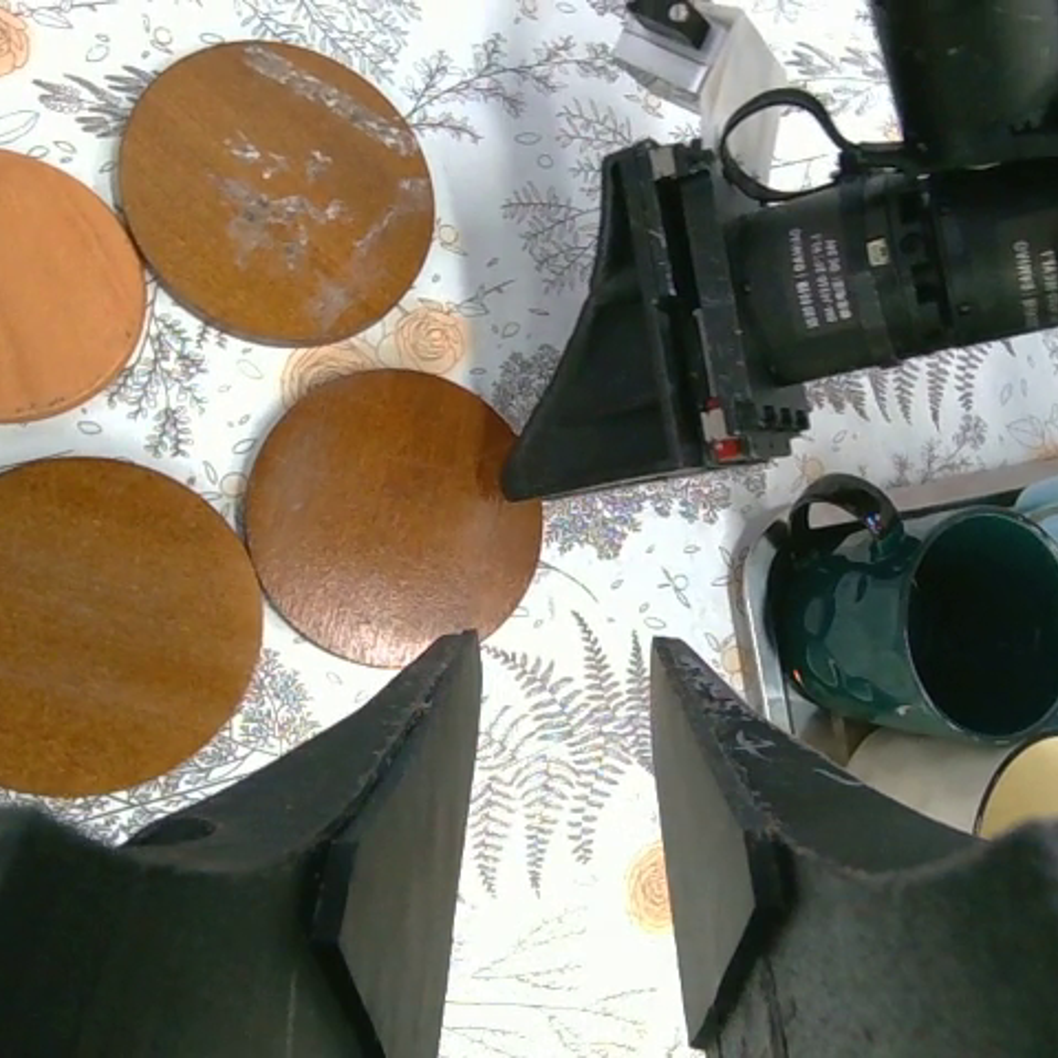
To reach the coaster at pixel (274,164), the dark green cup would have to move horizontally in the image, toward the left.
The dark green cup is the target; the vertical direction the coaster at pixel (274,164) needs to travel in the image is down.
